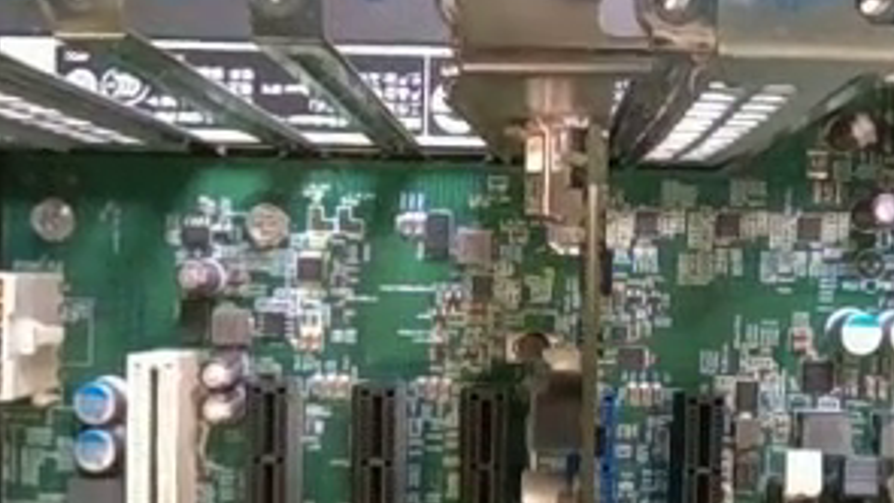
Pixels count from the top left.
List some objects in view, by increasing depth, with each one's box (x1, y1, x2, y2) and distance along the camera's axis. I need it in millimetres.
1. blue silver capacitor: [73, 427, 121, 476], 226 mm
2. blue silver capacitor: [73, 376, 127, 427], 226 mm

